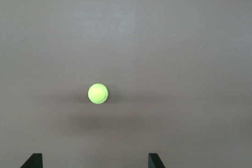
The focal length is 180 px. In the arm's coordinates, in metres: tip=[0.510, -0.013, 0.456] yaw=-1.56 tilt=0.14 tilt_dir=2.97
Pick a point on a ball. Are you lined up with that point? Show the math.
Ball: pixel (97, 93)
Where the gripper would land: (107, 75)
Error right in the image ~ -0.032 m
Error up in the image ~ -0.049 m
Image right, in the arm's axes = (cos(yaw), sin(yaw)) = (cos(-1.56), sin(-1.56)) = (0.011, -1.000)
Image up, in the arm's axes = (-sin(yaw), cos(yaw)) = (1.000, 0.011)
Move = error right * image right + error up * image up = -0.032 * (0.011, -1.000) + (-0.049) * (1.000, 0.011) = (-0.049, 0.031) m
Target = tip + move = (0.510, -0.013) + (-0.049, 0.031) = (0.461, 0.018) m
Distance to move = sqrt((-0.049)**2 + 0.031**2) = 0.058 m
Lined up (within 0.02 m)? 0.058 >= 0.02, so no
